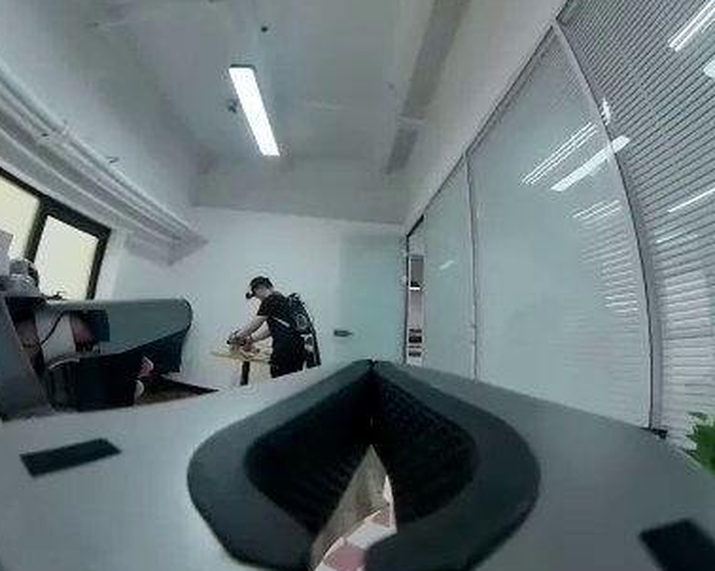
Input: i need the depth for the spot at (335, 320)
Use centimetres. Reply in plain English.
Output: From where the picture was taken, the spot at (335, 320) is about 368.7 cm away.
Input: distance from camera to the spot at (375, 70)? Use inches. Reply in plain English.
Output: Measured from the camera, the spot at (375, 70) is 88.6 in away.
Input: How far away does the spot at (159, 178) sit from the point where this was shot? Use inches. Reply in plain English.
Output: The spot at (159, 178) has a depth from the camera of 118.1 in.
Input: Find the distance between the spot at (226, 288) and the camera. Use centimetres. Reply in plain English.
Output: From where the picture was taken, the spot at (226, 288) is about 369.3 cm away.
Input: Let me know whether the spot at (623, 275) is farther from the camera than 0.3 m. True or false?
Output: True
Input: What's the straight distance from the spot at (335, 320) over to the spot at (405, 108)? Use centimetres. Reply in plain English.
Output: Going straight from the spot at (335, 320) to the spot at (405, 108) covers 271.9 cm.
